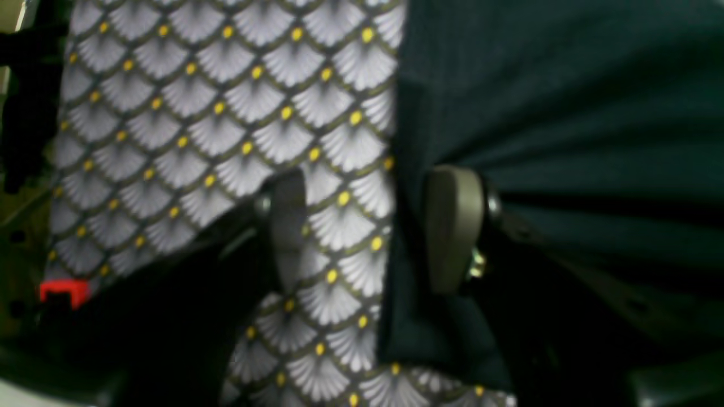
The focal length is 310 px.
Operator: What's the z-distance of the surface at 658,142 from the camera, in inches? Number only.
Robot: 4.9
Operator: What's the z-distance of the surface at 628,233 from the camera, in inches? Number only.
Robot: 5.0
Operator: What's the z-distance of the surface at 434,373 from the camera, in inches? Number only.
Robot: 5.8
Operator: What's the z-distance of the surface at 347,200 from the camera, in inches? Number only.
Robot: 6.0
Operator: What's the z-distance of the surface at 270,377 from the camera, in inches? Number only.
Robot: 6.4
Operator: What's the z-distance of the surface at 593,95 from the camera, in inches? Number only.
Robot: 5.1
